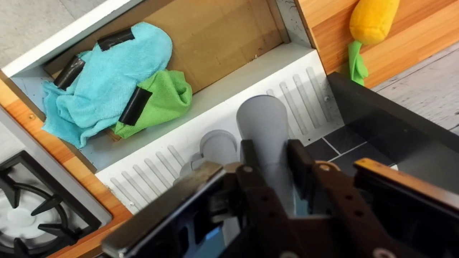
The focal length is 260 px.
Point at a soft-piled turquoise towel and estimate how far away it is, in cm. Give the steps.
Pixel: (85, 108)
Edges: (45, 130), (167, 34)
Span in pixels = √((167 − 45)² + (130 − 34)²) = 155 px
True span ≈ 19.4 cm
Distance = focal length × true span ÷ span in pixels = 260 × 19.4 ÷ 155 = 32.5 cm
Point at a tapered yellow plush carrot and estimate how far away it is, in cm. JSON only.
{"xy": [373, 13], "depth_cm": 27.9}
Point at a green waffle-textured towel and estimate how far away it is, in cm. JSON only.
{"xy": [169, 100], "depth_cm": 32.8}
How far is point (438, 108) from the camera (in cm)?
26.8
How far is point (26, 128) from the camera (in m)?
0.329
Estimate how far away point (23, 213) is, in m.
0.365
